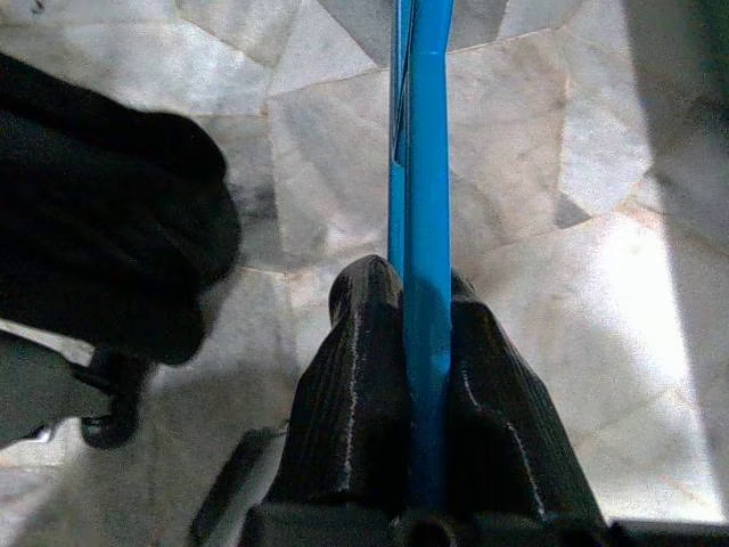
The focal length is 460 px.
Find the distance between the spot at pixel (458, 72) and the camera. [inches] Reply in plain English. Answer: The z-distance from the camera to the spot at pixel (458, 72) is 26.9in.
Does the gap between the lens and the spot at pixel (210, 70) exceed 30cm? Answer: yep
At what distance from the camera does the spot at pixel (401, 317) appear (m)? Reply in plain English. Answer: The spot at pixel (401, 317) sits 0.070m from the camera.
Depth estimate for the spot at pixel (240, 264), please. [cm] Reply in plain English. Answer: Measured from the camera, the spot at pixel (240, 264) is 61.7cm away.
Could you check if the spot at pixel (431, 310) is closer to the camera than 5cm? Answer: nope
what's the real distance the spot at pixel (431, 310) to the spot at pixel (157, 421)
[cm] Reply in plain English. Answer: Straight-line distance, the spot at pixel (431, 310) to the spot at pixel (157, 421): 61.1cm.
